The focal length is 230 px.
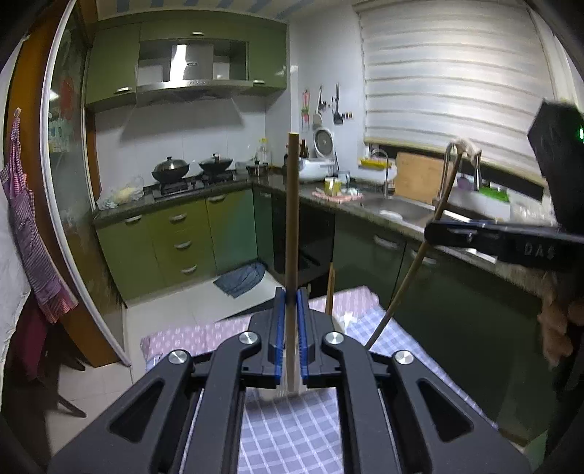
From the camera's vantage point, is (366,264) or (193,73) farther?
(193,73)

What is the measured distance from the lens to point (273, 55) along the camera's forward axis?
155.3cm

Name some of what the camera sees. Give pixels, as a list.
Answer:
- chopstick (292, 233)

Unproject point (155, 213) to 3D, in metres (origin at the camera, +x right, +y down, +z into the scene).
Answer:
(-0.948, -0.189, 1.378)

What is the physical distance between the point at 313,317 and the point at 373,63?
1821 millimetres

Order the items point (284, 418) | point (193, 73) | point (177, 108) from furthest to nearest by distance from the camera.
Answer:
point (177, 108) > point (193, 73) > point (284, 418)

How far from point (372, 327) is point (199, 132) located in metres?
2.098

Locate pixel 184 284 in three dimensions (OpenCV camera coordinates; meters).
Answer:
(-0.886, 0.375, 1.734)

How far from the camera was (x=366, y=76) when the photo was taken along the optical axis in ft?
4.214

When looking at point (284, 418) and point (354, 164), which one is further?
point (354, 164)

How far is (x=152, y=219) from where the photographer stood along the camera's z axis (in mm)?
1378

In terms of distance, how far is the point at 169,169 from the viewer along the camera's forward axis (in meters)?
1.468

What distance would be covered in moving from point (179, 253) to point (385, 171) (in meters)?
1.639

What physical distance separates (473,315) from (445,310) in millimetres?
134

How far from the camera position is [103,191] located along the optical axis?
1.293 m

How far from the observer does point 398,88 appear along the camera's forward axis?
1128 millimetres

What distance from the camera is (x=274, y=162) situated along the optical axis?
223.3 cm

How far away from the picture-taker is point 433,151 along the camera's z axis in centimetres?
110.7
